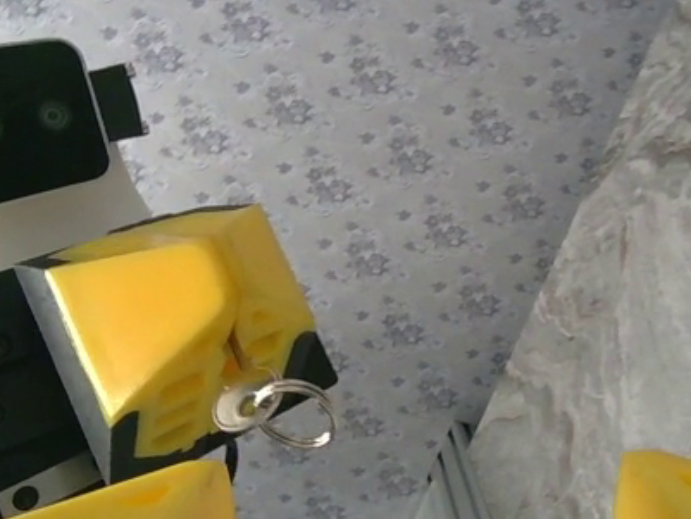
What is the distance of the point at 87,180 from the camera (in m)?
0.207

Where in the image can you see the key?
[276, 411]

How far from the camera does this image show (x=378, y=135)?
672 millimetres

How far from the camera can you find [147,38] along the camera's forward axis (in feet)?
2.124

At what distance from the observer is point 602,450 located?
0.451 metres

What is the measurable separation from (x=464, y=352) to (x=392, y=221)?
168 millimetres

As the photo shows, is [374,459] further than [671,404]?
Yes

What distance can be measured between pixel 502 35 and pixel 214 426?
57.5 cm

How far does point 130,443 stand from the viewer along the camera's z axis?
15.1 centimetres

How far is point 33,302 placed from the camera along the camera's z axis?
0.174m

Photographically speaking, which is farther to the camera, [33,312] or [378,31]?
[378,31]

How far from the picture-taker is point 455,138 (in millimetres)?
673

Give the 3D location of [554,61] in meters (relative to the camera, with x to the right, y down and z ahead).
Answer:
(0.211, -0.200, 0.654)

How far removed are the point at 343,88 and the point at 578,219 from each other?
0.260m

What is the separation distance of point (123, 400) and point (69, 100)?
10.3 cm

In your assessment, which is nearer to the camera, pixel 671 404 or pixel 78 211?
pixel 78 211

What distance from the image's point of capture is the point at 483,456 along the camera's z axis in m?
0.644

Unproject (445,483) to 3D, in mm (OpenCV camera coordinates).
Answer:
(107, 236, 711)
